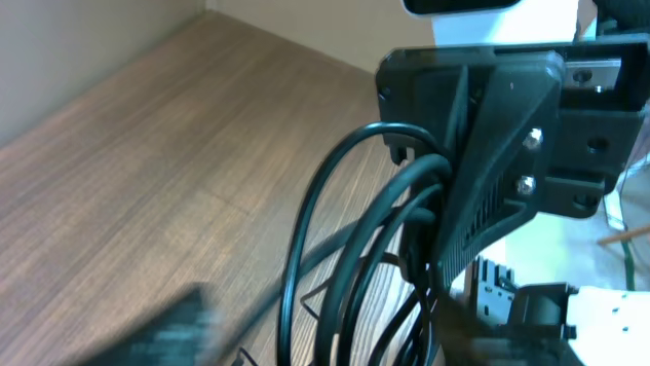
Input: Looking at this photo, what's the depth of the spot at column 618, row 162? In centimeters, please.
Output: 12.6 centimetres or so.
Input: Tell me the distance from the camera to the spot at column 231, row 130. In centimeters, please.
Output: I'd say 60.8 centimetres.
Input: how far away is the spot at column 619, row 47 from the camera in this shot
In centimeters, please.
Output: 11.5 centimetres.
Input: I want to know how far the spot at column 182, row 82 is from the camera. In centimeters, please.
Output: Its depth is about 65.6 centimetres.
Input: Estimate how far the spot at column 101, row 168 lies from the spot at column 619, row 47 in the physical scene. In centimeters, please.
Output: approx 59.4 centimetres
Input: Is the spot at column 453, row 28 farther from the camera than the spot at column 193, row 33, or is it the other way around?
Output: The spot at column 193, row 33 is further.
